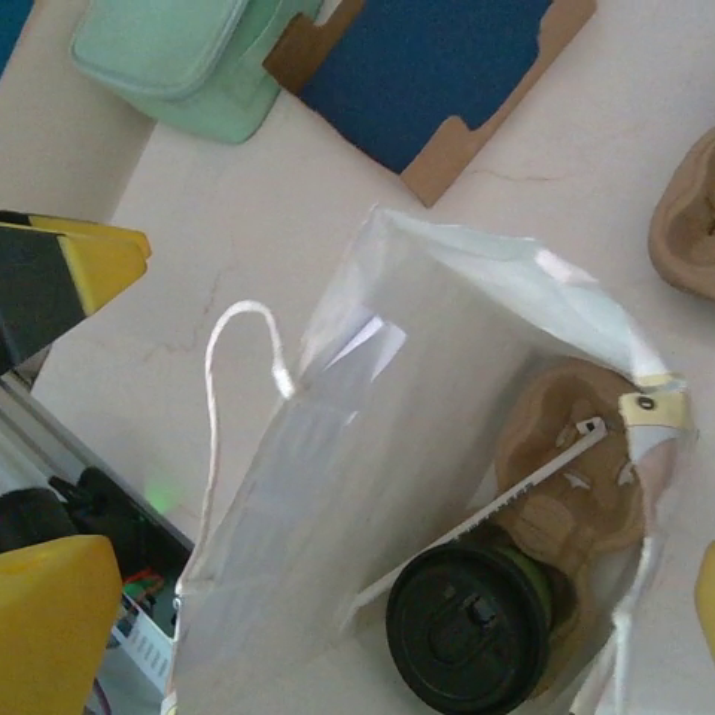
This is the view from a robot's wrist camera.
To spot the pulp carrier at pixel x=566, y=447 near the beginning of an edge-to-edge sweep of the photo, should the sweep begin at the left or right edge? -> right
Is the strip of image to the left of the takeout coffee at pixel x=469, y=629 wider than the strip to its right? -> yes
